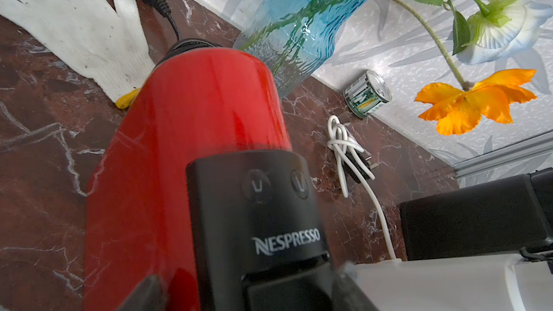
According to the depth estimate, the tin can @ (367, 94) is fifty-four centimetres from the camera.
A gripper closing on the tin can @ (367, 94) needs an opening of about nine centimetres.
